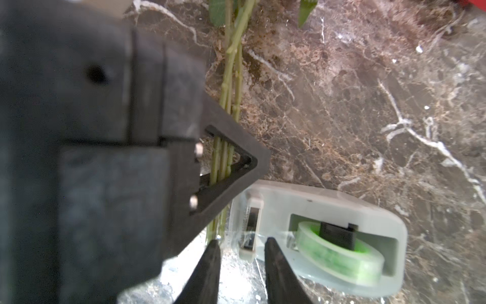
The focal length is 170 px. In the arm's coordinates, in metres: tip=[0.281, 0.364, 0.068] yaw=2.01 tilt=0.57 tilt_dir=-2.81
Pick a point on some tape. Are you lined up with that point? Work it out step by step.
Tape: pixel (328, 211)
Spot straight below the gripper: (241, 237)
Offset right in the picture ≈ 0.058 m
Offset up in the picture ≈ 0.015 m
Picture right, in the arm's axes = (cos(yaw), sin(yaw)) = (cos(2.01), sin(2.01)) = (-0.425, 0.905)
Picture up, in the arm's axes = (-sin(yaw), cos(yaw)) = (-0.905, -0.425)
Move = offset right × picture right + offset up × picture up = 0.058 × (-0.425, 0.905) + 0.015 × (-0.905, -0.425) = (-0.038, 0.046) m
New position = tip + move = (0.281, 0.364) + (-0.038, 0.046) = (0.243, 0.410) m
Length of the move = √((-0.038)² + 0.046²) = 0.060 m
Lined up (within 0.02 m)? 0.060 ≥ 0.02, so no
